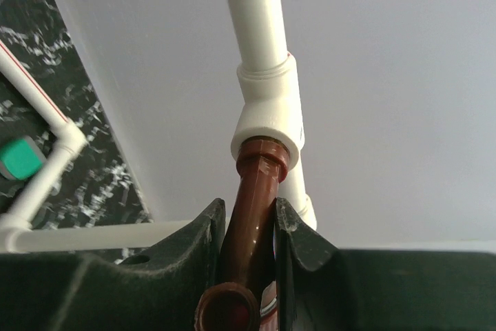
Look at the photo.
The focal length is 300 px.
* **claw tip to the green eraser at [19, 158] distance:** 39.5 centimeters
